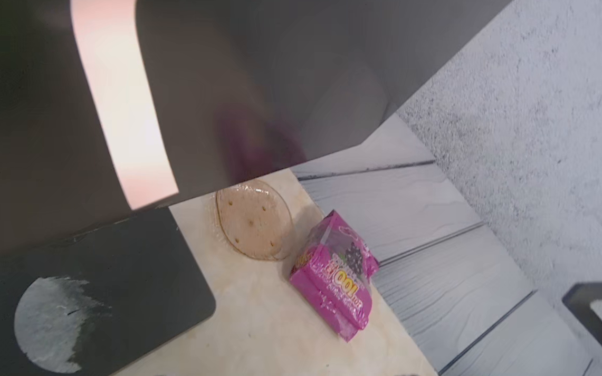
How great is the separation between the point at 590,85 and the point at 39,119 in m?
0.614

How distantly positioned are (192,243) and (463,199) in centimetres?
44.6

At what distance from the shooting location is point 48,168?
0.142 m

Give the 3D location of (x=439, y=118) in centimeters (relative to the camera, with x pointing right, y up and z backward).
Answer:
(22.3, 10.7, -59.8)

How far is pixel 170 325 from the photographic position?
37.7 cm

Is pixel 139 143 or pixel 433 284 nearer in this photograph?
pixel 139 143

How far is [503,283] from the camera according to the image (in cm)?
62.7

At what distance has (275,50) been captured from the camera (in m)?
0.169

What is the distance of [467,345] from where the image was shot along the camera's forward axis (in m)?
0.689

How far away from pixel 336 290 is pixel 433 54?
32.3 cm

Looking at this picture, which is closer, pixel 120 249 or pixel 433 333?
pixel 120 249

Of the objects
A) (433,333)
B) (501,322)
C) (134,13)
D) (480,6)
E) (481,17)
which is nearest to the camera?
(134,13)

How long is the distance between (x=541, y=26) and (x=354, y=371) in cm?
52.2

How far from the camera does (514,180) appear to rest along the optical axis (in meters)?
0.575

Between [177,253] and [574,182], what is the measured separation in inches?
21.88

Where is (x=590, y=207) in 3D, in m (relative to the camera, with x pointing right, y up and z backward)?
(0.405, -0.025, -0.538)

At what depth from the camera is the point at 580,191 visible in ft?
1.765

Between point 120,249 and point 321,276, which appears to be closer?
point 120,249

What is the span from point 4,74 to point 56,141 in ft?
0.129

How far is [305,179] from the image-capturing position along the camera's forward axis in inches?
29.73

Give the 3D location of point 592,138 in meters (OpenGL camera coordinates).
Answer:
(0.391, 0.064, -0.513)

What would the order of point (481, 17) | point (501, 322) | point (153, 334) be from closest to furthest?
point (481, 17)
point (153, 334)
point (501, 322)

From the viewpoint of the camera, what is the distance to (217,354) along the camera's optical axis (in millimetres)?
409
